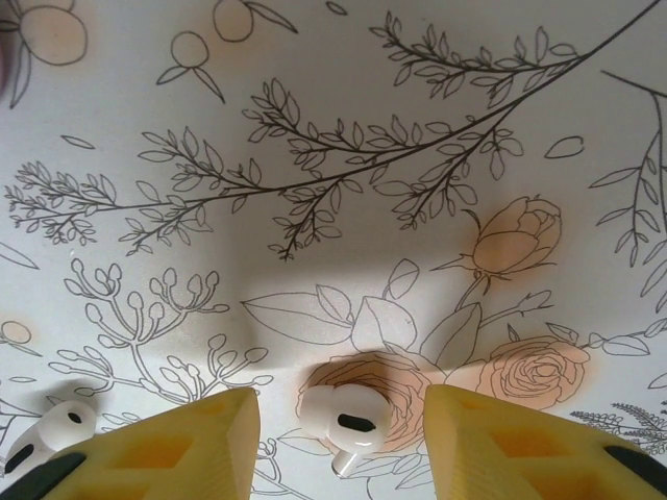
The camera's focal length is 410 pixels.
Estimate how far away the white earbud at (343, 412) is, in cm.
9.5
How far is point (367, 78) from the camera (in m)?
0.07
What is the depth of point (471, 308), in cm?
9.2
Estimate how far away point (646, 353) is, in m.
0.10
